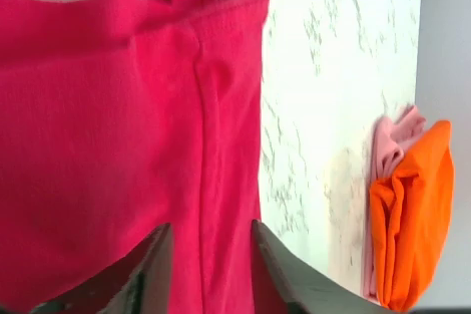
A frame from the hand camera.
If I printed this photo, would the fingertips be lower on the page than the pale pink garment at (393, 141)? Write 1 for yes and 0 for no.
1
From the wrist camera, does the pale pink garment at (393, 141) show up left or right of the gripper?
right
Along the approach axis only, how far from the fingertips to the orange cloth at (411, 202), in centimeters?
about 17.3 centimeters
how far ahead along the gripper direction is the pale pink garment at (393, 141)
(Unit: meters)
about 0.219 meters
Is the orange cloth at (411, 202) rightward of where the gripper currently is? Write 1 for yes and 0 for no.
1
